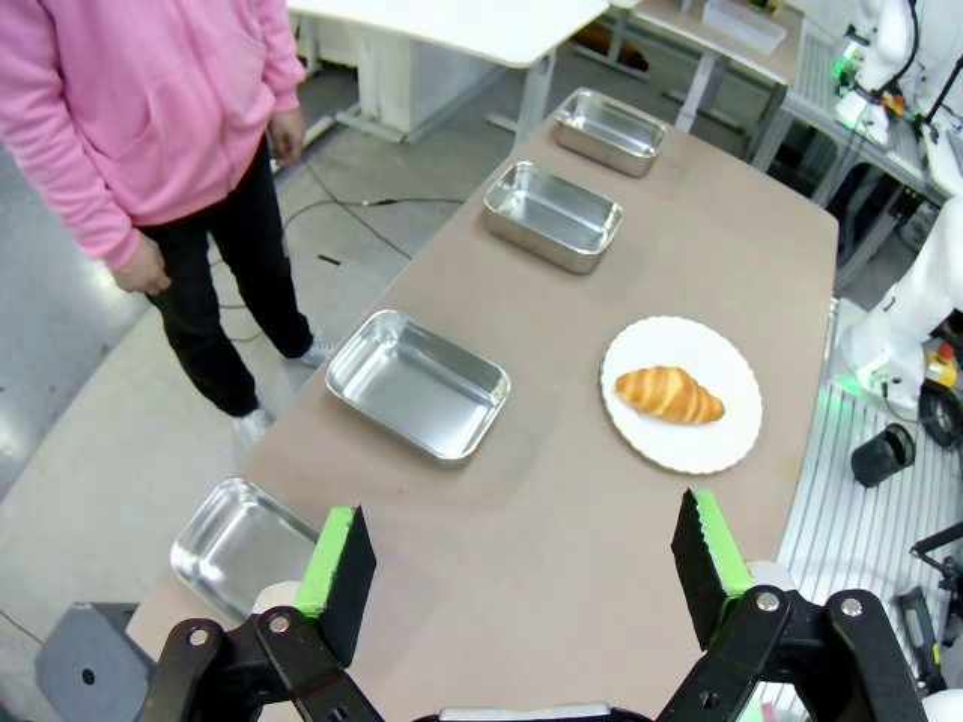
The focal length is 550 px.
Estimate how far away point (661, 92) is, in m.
2.59
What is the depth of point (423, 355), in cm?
64.5
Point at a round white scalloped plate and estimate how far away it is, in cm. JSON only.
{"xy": [686, 345], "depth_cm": 69.9}
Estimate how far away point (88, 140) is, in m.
0.58
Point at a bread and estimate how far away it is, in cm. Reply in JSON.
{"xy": [664, 391], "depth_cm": 62.5}
